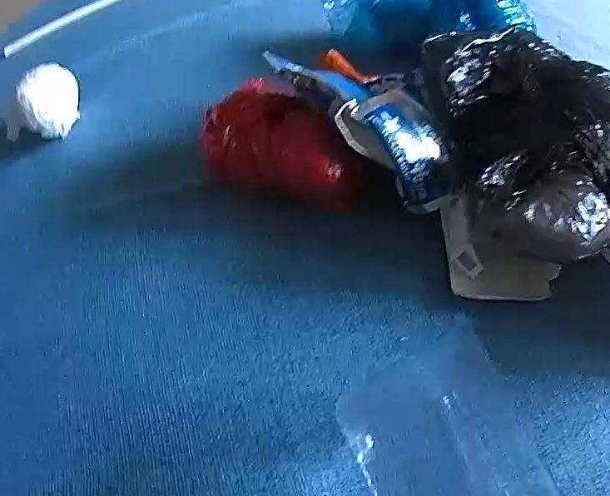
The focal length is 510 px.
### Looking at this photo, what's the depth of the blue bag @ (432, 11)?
28cm.

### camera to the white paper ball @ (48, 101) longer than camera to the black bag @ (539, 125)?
Yep.

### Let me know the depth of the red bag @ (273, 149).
21cm.

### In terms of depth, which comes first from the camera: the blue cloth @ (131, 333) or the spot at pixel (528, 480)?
The spot at pixel (528, 480).

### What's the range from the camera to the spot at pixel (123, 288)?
21cm.

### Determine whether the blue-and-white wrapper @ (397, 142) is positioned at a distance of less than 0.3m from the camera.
Yep.

